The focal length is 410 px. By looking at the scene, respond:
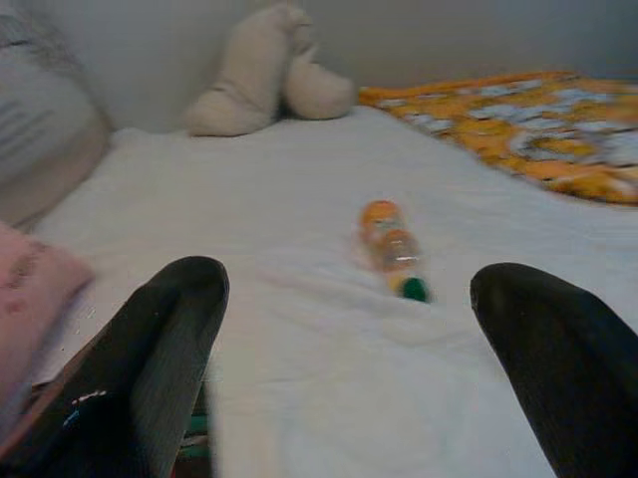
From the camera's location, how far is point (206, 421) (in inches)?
12.81

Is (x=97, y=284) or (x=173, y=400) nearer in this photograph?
(x=173, y=400)

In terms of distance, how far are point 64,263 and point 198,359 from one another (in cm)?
45.7

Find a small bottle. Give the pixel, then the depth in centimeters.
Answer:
(392,247), 49.6 centimeters

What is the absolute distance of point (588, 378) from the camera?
64mm

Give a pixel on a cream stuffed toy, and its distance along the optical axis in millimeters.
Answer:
(264, 71), 1086 millimeters

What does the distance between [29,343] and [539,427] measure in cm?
41.9

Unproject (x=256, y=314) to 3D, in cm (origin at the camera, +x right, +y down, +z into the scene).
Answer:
(-7.3, 7.9, 44.1)

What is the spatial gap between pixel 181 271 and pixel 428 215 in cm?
55.8

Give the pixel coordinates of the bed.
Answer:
(298,179)

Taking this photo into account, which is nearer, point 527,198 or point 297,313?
point 297,313

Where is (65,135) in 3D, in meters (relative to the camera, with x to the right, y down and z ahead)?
(-0.547, -0.221, 0.855)

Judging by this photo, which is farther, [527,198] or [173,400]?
[527,198]

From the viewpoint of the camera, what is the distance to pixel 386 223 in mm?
522

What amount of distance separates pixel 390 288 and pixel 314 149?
53.1 centimetres

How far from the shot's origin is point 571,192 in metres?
0.627

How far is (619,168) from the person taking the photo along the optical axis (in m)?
0.676

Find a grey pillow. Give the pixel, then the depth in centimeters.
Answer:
(39, 130), 77.2 centimeters

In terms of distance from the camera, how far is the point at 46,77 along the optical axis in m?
0.872

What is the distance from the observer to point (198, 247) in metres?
0.582

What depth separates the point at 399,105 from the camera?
1.185 metres
